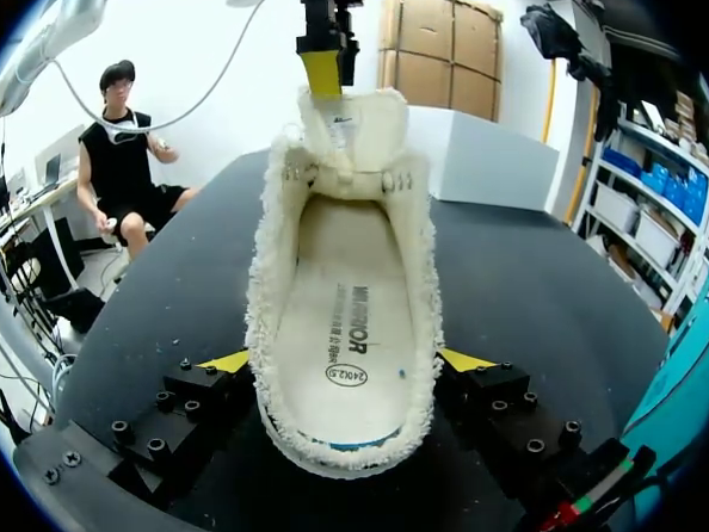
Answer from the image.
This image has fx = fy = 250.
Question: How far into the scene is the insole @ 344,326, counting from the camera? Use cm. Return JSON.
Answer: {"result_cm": 11.3}

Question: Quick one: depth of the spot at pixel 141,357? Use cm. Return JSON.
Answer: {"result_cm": 10.7}

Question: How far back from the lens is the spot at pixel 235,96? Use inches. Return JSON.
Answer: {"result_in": 43.9}

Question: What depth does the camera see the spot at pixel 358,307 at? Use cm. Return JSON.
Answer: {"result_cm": 12.2}

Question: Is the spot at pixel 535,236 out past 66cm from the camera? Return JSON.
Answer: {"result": false}

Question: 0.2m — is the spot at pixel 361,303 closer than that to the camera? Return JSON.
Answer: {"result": true}

